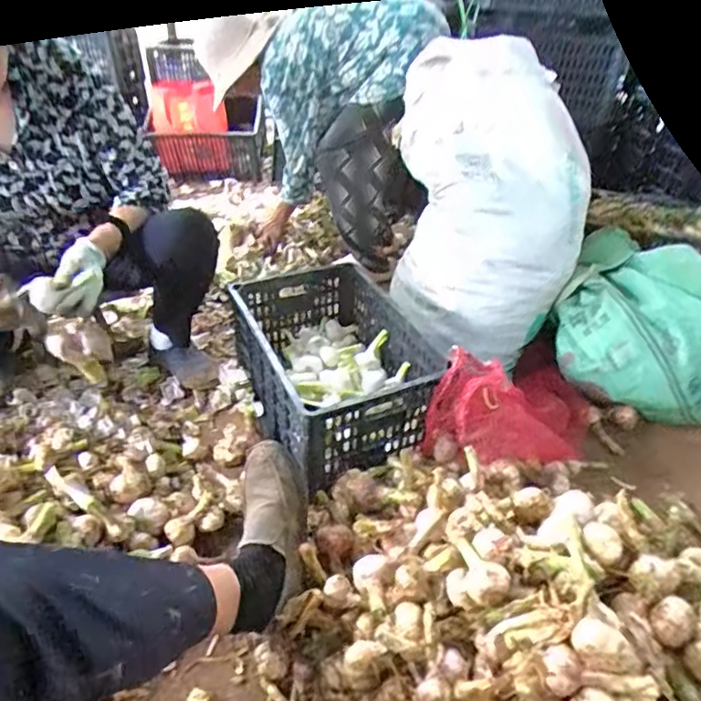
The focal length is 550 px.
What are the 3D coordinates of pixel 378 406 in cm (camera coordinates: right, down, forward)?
(4.6, 9.3, 90.4)

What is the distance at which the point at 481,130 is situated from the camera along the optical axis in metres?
1.072

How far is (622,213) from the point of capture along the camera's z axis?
1.590 m

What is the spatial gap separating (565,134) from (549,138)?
0.035 metres

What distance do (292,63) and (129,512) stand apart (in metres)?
1.087

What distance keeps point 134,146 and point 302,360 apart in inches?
21.35

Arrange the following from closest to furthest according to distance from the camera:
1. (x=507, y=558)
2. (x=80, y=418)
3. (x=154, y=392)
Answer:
(x=507, y=558) → (x=80, y=418) → (x=154, y=392)

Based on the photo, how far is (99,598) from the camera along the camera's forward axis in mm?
500

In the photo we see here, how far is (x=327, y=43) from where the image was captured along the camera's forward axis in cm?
130.5

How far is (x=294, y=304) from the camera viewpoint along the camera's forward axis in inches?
49.52

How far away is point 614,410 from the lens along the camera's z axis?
1.187 metres

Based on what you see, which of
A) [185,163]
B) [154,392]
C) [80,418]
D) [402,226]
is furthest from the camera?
[185,163]

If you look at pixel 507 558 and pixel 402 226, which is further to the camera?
pixel 402 226

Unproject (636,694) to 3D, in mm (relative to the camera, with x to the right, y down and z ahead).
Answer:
(272, 326, 518)

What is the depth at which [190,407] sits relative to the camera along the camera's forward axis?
1.165 m

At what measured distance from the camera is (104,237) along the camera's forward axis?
3.160ft

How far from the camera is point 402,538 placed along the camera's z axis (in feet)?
2.657

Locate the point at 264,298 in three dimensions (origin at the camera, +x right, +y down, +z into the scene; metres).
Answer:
(-0.193, -0.115, 1.218)

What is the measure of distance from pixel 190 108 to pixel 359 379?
1497mm

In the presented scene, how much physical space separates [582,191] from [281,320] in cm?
71.7

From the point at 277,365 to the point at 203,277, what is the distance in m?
0.378

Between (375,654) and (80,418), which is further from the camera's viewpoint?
(80,418)

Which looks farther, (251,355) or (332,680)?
(251,355)
